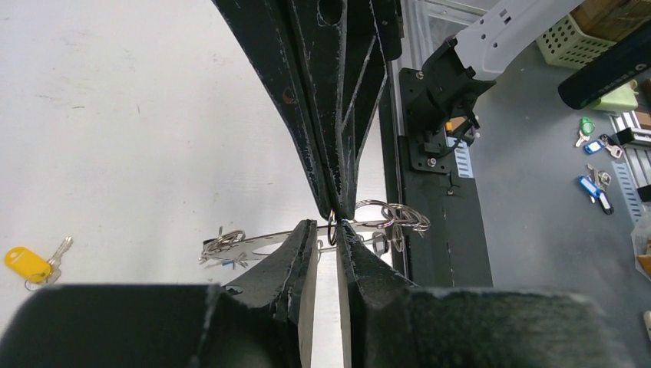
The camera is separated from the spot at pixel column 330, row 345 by 15.5 in.
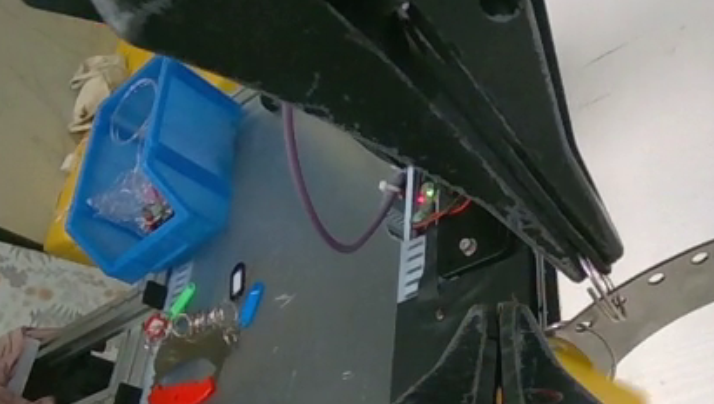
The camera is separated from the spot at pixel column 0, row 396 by 40.2 in.
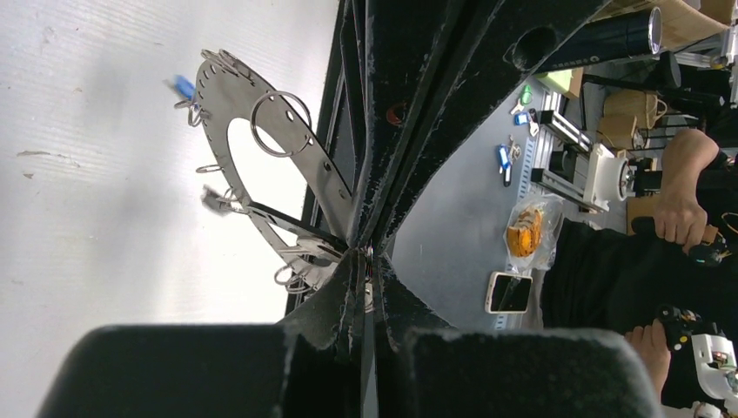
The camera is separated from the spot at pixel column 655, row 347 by 28.5 in.
